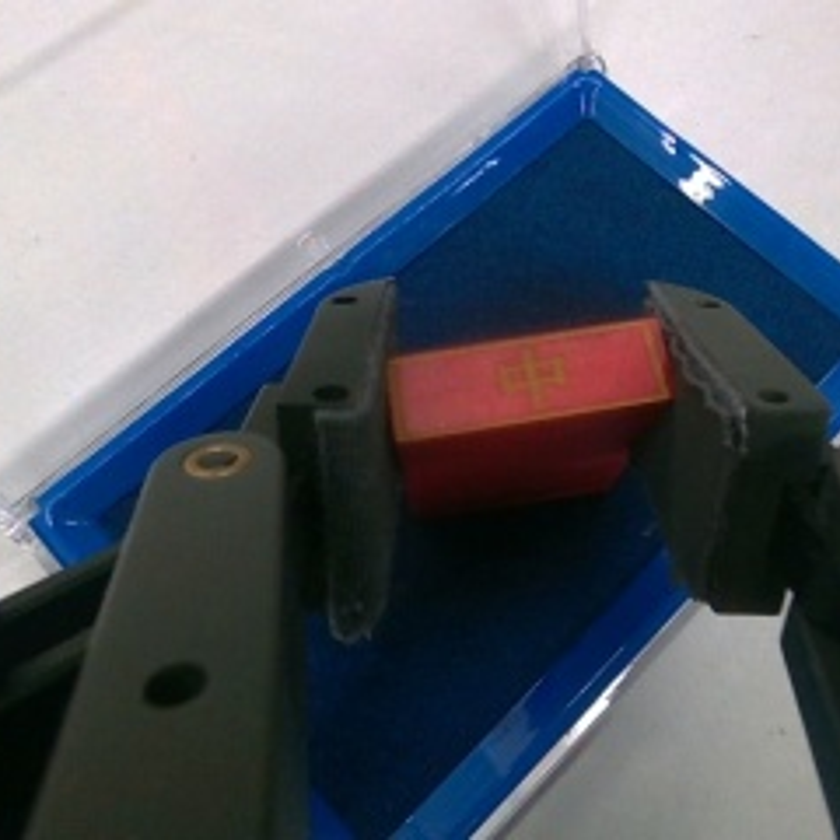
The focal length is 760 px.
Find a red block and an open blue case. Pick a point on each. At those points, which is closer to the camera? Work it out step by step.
Red block: pixel (530, 421), depth ≈ 9.3 cm
Open blue case: pixel (754, 264), depth ≈ 13.8 cm
Comparison: 9.3 < 13.8
Closer to the camera: red block
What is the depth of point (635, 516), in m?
0.12
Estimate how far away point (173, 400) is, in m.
0.13
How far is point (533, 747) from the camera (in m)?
0.11
